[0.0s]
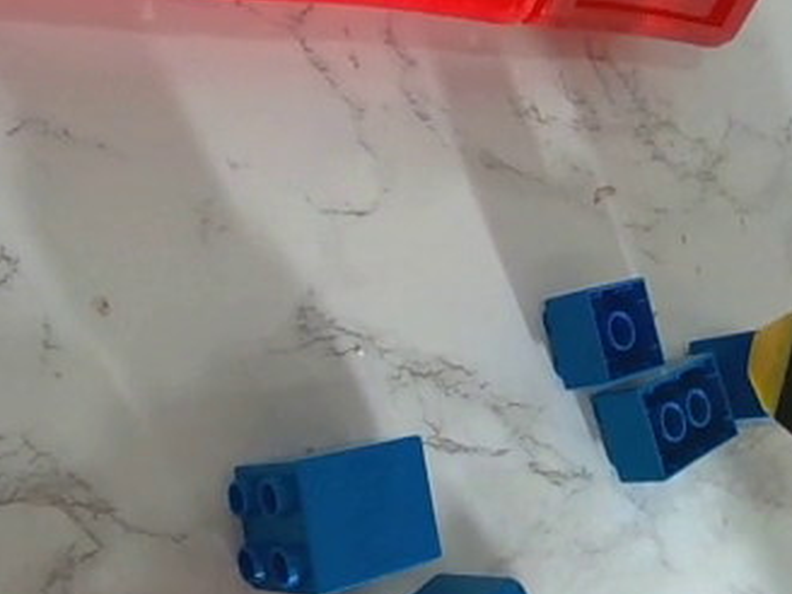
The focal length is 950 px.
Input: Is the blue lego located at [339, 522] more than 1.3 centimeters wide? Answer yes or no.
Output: Yes
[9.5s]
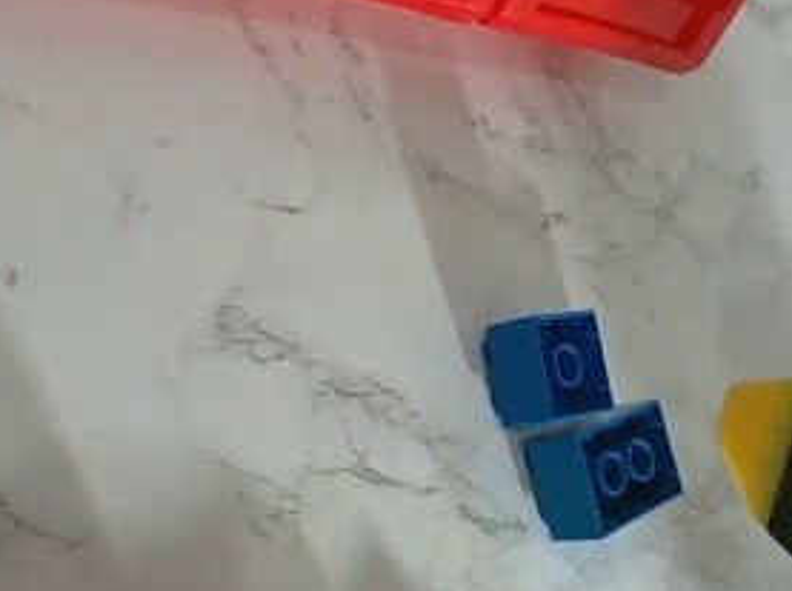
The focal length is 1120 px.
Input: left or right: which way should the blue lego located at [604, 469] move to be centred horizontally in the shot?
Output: Left
